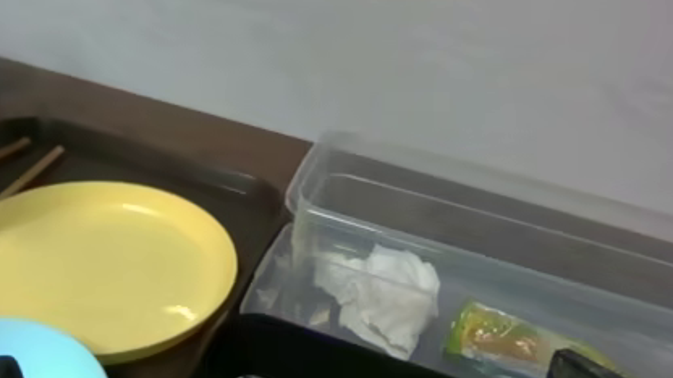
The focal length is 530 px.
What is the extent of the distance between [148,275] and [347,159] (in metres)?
0.17

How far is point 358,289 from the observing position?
363 millimetres

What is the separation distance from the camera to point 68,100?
58.9 centimetres

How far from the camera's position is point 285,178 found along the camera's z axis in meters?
0.54

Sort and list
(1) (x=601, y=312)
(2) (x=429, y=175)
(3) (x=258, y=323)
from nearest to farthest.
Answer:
(3) (x=258, y=323)
(2) (x=429, y=175)
(1) (x=601, y=312)

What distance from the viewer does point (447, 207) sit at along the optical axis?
0.41 metres

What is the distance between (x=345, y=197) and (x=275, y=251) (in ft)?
0.22

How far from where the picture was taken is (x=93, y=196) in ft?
1.31

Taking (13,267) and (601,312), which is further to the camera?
(601,312)

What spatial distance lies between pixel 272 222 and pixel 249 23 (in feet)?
0.86

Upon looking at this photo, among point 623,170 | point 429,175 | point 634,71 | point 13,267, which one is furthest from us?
point 623,170

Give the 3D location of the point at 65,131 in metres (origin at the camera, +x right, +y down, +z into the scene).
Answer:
(-0.272, -0.058, 0.499)

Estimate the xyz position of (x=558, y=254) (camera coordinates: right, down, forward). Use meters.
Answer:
(0.163, 0.049, 0.408)

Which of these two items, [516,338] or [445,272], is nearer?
[516,338]

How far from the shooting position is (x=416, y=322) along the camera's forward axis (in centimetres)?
34.5

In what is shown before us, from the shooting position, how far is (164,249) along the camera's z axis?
37.9 centimetres

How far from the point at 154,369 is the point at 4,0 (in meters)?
0.59

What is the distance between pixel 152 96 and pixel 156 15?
0.10 meters

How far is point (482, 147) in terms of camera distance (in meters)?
0.60

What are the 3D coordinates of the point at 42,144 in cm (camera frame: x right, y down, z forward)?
(-28.6, -4.4, 48.3)

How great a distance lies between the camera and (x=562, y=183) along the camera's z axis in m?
0.60

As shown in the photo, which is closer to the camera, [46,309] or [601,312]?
[46,309]

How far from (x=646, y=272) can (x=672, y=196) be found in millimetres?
232
